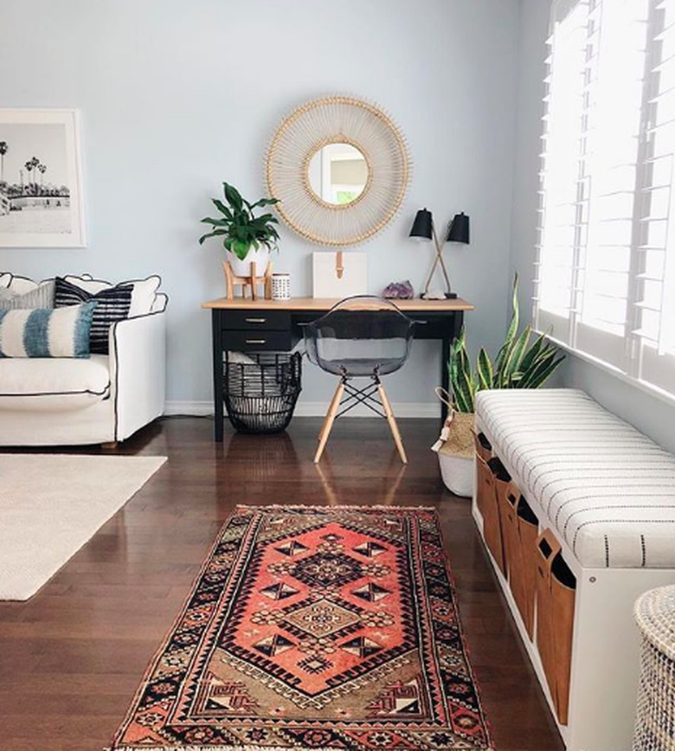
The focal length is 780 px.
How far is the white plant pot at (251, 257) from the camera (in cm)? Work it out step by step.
Endpoints: (226, 257), (271, 257)
Real size: about 25.4 cm
Size in the image = 271 - 226 = 45 px
Distance = focal length * real size / size in the image = 780 * 25.4 / 45 = 440.3 cm
